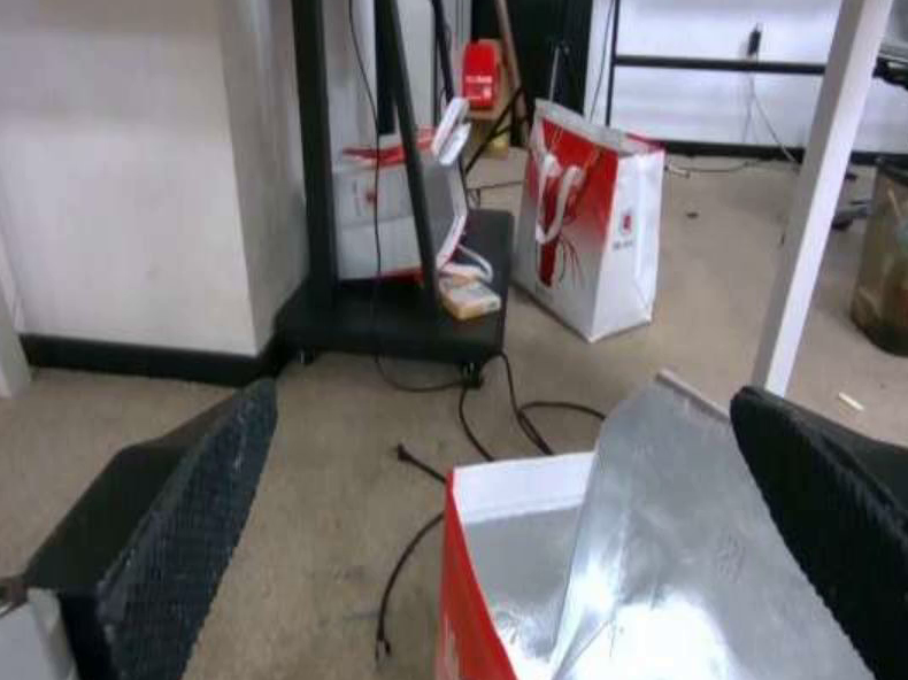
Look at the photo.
Width of the bag at (589, 224) please.
Options: 12in | 6in
Answer: 12in
